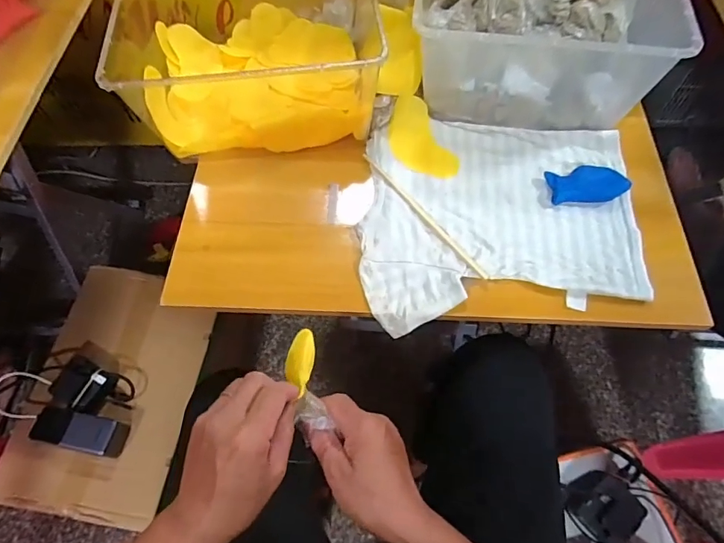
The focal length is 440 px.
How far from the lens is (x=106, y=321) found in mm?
845

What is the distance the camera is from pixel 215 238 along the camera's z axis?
0.543 m

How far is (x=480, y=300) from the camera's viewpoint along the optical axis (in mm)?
492

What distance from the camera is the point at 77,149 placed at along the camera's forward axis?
126.3 cm

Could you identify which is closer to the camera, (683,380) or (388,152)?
(388,152)

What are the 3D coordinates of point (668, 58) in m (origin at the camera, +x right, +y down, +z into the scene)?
(0.335, -0.232, 0.473)

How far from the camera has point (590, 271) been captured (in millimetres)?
485

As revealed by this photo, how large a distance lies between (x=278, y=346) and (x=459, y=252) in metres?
0.605

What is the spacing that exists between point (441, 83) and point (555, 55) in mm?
134

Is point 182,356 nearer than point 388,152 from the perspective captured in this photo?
No

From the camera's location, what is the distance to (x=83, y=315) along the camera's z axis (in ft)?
2.789

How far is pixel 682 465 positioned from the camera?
790mm

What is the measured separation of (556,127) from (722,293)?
21.87 inches

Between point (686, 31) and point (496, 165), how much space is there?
0.238m

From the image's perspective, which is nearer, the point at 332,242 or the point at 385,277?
the point at 385,277

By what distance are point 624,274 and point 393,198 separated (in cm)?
27.6

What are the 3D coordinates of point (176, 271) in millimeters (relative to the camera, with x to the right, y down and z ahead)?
(-213, 0, 506)

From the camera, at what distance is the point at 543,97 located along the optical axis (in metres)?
0.537

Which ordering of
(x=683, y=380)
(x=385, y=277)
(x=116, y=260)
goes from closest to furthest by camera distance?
(x=385, y=277) → (x=683, y=380) → (x=116, y=260)

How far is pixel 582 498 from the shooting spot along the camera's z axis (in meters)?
0.631

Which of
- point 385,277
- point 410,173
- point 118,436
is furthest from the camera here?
point 118,436

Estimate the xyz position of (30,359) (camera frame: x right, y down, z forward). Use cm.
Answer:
(-74.4, 19.6, 99.3)

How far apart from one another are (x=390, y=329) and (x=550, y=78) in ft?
1.161
